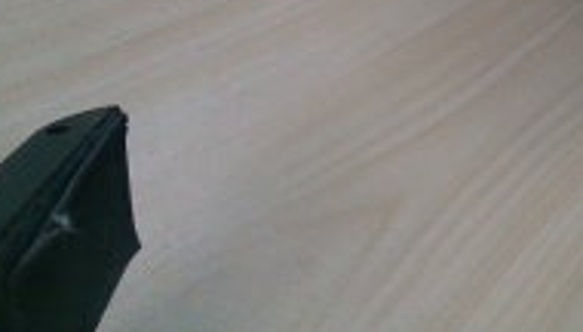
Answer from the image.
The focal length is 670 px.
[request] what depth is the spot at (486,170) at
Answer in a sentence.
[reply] The spot at (486,170) sits about 0.209 metres away.
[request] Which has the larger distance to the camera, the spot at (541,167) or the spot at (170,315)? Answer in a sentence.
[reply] The more distant is the spot at (541,167).
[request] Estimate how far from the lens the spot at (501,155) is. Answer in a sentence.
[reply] The spot at (501,155) sits about 0.215 metres away.
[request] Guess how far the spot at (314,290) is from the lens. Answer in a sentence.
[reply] I'd estimate 0.173 metres.
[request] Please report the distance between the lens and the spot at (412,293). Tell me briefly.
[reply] Roughly 0.181 metres.
